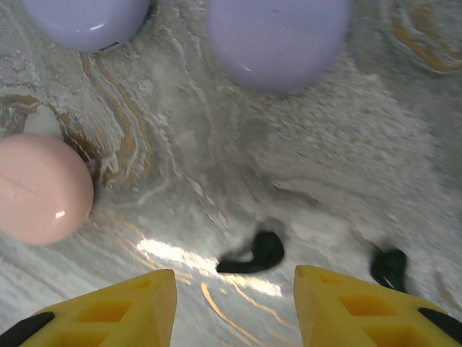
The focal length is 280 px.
If the round pink disc seen at <45, 178> stays put and the lilac disc seen at <275, 46> is nudged sideways toward it, is the lilac disc seen at <275, 46> nudged right or left? Left.
In the camera image, does the round pink disc seen at <45, 178> fail to be on the gripper's left? No.
